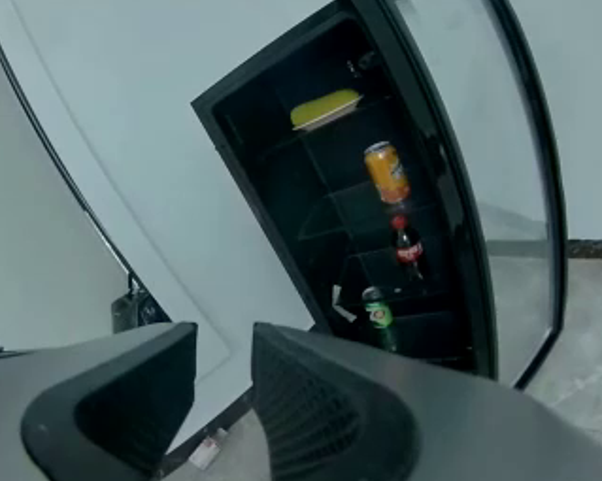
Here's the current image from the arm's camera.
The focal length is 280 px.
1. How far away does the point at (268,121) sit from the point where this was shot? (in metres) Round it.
0.64 metres.
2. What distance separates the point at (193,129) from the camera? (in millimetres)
859 millimetres.
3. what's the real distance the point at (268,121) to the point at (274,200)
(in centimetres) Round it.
20 centimetres.
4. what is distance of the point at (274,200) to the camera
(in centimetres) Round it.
63 centimetres.
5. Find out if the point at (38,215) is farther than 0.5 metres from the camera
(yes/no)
Yes.
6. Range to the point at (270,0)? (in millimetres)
886 millimetres.
